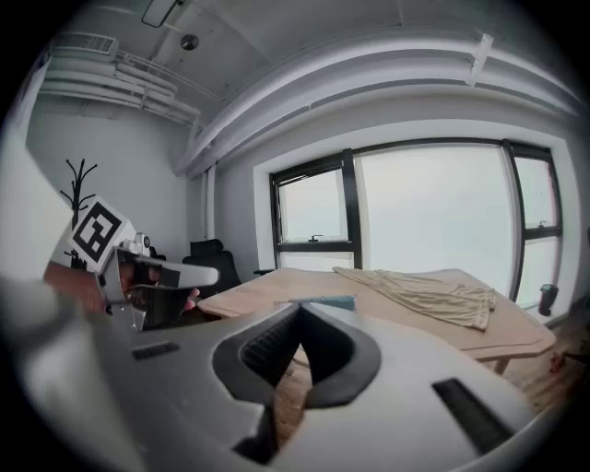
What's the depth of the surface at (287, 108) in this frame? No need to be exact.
around 85 centimetres
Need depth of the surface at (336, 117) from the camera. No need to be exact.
around 95 centimetres
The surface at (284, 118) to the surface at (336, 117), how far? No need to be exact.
around 46 centimetres
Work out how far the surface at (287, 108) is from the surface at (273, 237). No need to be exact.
around 129 centimetres
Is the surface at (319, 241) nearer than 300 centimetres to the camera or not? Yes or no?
yes
